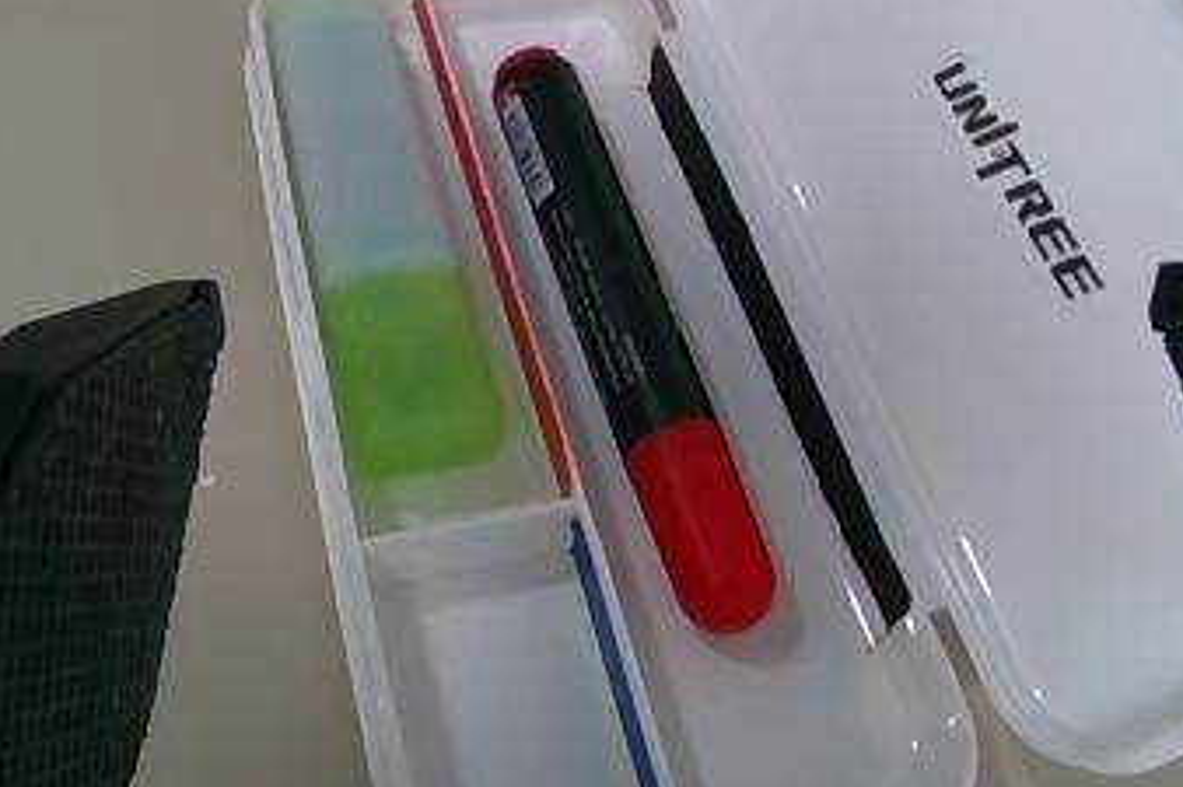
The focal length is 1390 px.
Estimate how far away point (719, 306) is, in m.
0.274
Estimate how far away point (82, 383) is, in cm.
7.6
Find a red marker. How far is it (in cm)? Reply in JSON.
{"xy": [624, 330], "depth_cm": 24.5}
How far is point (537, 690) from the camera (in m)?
0.223
